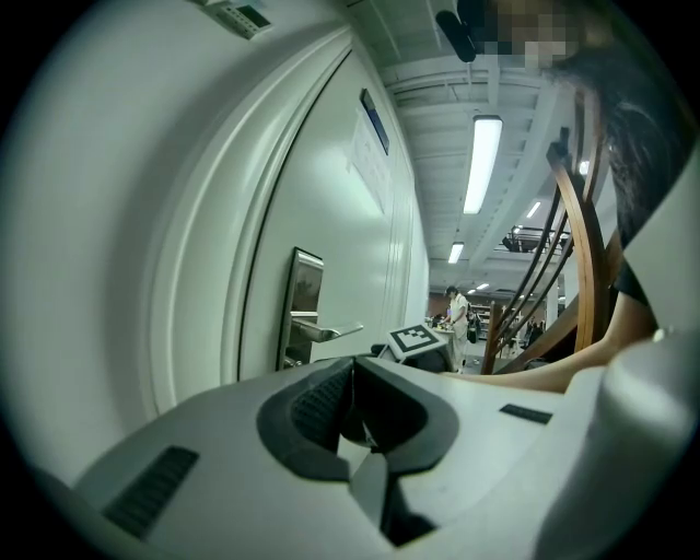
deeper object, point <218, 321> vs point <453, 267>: point <453, 267>
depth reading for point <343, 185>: 36.0 cm
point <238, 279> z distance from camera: 17.6 cm
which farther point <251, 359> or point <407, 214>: point <407, 214>
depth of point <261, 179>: 18.4 cm
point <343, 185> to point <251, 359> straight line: 39.0 cm
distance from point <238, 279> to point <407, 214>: 105.2 cm
